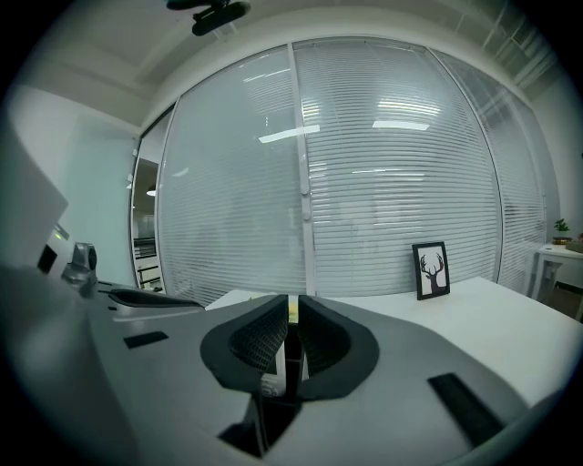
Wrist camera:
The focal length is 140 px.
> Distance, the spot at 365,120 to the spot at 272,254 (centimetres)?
Around 72.2 centimetres, point to point.
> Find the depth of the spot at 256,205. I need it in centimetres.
It's roughly 59.5 centimetres from the lens.
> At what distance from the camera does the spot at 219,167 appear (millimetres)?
The camera is 642 millimetres from the spot at 219,167.
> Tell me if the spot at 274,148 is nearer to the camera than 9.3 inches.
No
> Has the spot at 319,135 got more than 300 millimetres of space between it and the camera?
Yes
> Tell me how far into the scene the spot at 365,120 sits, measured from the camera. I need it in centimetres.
46.9 centimetres from the camera.
